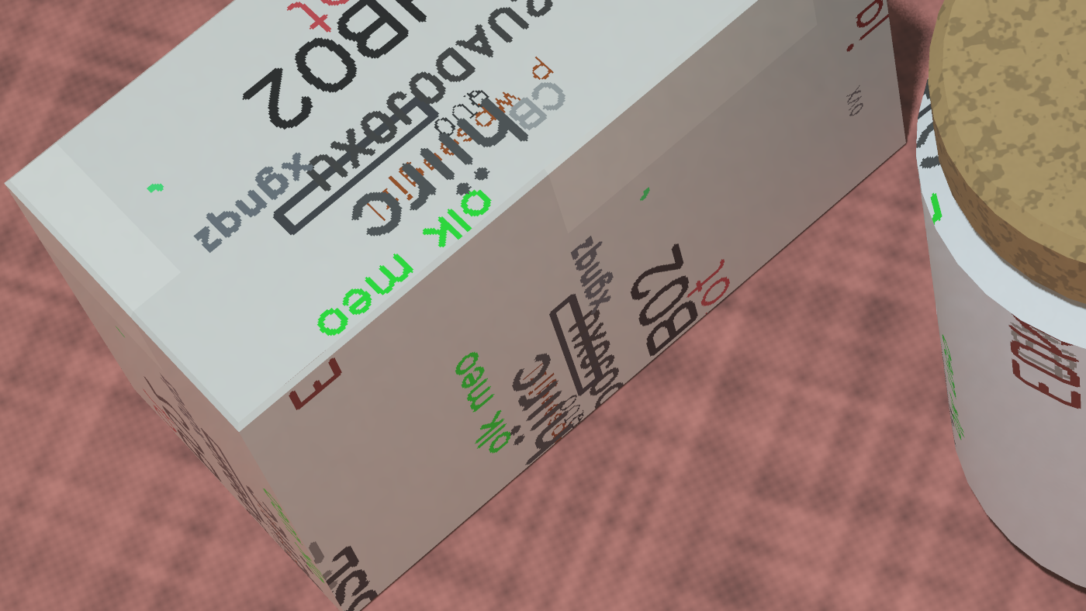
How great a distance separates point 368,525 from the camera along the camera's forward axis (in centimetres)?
48.6

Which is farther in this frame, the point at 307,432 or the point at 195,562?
the point at 195,562

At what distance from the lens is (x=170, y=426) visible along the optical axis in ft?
1.719

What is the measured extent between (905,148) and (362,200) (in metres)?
0.114

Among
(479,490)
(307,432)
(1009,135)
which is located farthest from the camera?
(479,490)

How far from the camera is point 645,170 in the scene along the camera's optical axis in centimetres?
47.3

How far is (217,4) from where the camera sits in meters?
0.568

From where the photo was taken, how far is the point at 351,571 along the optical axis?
0.492 m

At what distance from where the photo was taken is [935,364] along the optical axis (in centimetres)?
50.7

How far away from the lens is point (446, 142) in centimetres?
45.9

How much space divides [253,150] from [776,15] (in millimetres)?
82

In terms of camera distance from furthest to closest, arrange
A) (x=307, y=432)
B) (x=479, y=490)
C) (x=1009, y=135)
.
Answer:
(x=479, y=490), (x=307, y=432), (x=1009, y=135)

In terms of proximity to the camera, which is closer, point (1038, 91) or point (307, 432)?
point (1038, 91)

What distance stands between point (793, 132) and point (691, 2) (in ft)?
0.139

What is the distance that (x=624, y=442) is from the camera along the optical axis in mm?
510

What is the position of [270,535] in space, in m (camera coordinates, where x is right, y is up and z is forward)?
(-0.045, -0.038, 0.512)

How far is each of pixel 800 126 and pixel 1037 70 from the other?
0.313 feet

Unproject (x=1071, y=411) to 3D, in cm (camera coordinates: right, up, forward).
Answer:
(7.3, -1.5, 42.5)

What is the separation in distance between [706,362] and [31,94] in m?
0.140

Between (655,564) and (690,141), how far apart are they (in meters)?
0.071

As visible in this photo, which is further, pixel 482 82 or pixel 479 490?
pixel 479 490

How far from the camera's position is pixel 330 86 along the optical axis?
0.468m

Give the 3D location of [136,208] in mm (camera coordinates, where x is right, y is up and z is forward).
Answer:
(-61, 15, 463)
